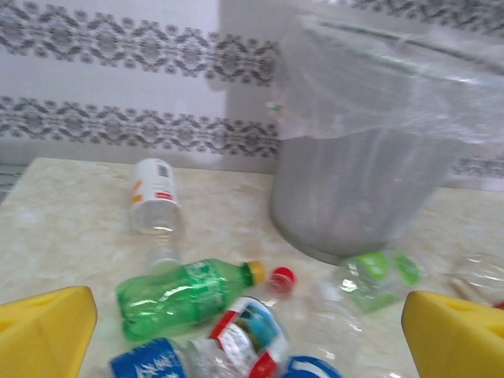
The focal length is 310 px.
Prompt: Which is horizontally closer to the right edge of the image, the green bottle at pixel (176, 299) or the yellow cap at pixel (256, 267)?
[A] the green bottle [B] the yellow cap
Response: B

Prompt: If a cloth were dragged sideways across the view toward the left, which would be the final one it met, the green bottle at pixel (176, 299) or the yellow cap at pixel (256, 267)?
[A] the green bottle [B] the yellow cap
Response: A

